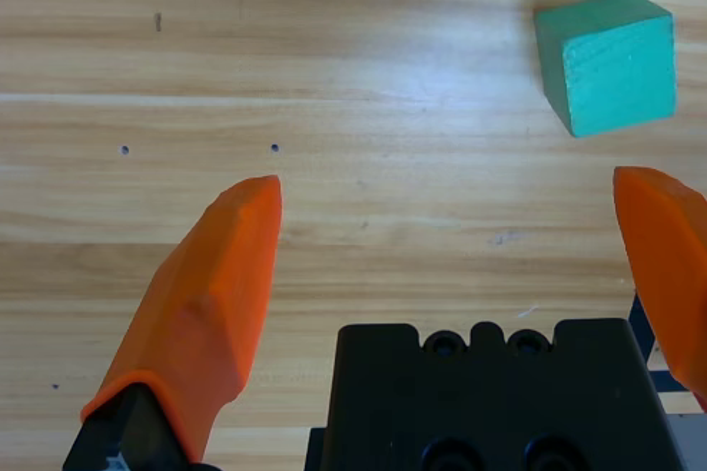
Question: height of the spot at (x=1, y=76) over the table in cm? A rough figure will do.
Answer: 0 centimetres.

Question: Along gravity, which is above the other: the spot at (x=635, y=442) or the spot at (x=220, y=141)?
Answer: The spot at (x=635, y=442).

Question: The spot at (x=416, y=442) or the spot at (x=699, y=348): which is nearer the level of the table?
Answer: The spot at (x=699, y=348).

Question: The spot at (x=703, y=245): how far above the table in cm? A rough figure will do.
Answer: 15 centimetres.

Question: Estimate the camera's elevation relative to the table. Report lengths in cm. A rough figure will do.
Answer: 23 centimetres.

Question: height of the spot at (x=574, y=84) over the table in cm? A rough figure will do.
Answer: 4 centimetres.

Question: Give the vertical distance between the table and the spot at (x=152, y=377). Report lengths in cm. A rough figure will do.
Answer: 17 centimetres.

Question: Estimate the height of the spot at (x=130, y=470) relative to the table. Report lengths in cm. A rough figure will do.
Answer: 19 centimetres.

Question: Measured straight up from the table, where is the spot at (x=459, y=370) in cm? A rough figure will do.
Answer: 18 centimetres.

